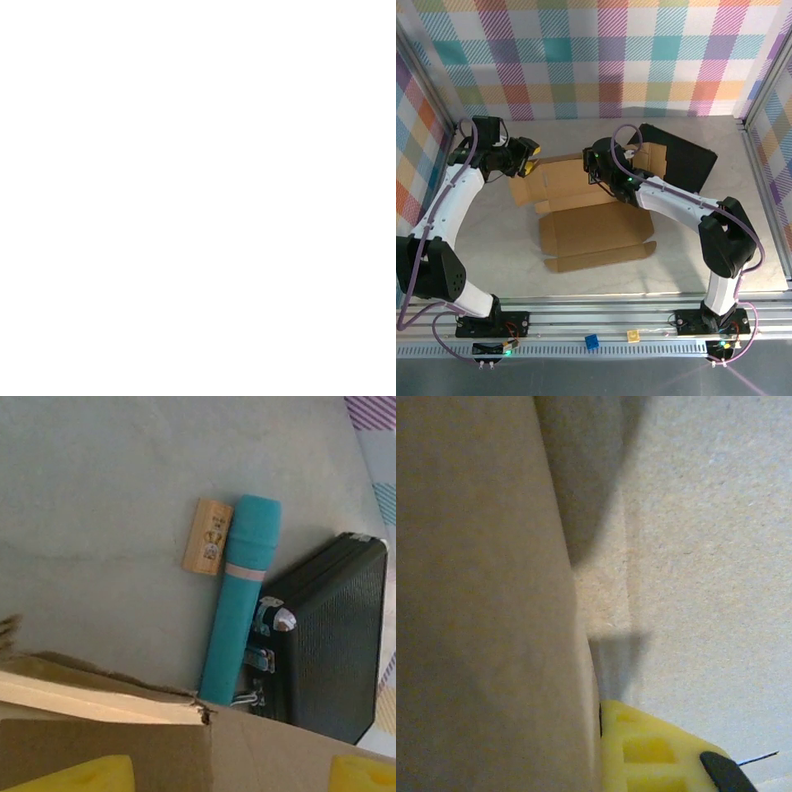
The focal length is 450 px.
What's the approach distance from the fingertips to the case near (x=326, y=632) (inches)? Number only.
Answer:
13.1
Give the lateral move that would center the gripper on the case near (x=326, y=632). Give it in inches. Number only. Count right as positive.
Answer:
+3.9
